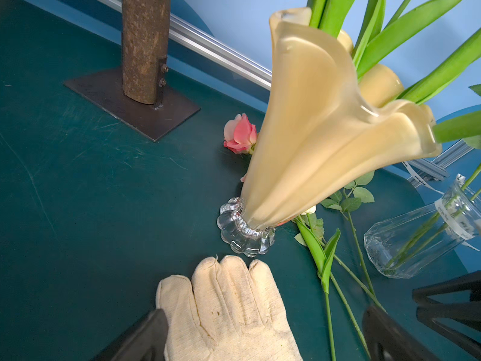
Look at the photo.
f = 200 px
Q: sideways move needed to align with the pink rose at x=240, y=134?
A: left 45 mm
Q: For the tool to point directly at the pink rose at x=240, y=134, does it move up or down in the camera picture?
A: up
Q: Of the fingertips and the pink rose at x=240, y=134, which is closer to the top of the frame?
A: the pink rose at x=240, y=134
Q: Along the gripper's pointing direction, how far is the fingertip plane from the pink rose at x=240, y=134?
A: roughly 285 mm
